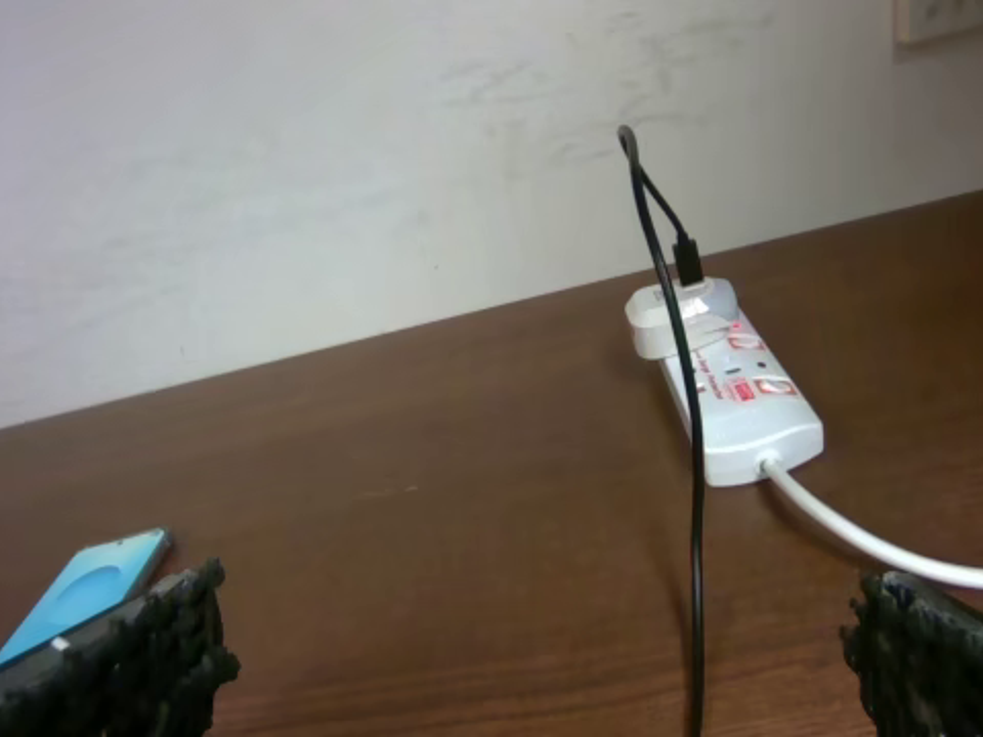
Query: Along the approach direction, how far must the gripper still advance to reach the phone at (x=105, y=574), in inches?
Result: Approx. 9.3 inches.
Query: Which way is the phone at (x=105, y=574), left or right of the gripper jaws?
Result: I'm going with left.
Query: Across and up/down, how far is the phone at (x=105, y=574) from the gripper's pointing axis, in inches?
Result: Shift 10.5 inches to the left and 8.2 inches down.
